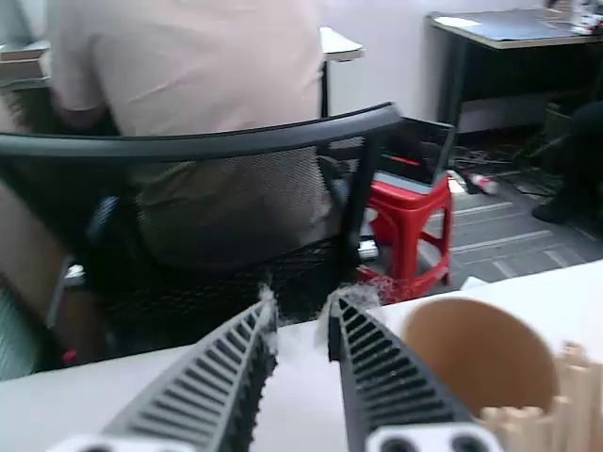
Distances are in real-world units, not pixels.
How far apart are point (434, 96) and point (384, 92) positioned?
0.263 metres

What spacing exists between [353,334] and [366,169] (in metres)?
0.448

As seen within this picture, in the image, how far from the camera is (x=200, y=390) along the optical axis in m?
0.088

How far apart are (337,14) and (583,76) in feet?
4.206

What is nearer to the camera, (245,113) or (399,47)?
(245,113)

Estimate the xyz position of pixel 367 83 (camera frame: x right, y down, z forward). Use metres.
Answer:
(0.343, -0.644, 1.984)

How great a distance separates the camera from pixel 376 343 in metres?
0.101

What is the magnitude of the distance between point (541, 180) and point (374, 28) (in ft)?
3.287

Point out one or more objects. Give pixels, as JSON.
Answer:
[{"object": "paper cup", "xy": [477, 354]}]

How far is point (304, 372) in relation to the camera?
38.6cm

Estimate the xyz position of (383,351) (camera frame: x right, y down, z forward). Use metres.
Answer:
(0.021, 0.030, 0.098)

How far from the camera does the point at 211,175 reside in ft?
1.733

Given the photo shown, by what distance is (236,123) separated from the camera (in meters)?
0.539

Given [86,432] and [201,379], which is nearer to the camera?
[201,379]

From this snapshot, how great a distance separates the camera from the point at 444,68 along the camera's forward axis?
2.014 meters

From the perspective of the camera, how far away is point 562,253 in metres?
1.601

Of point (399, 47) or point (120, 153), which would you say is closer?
point (120, 153)

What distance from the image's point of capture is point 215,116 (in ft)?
1.730
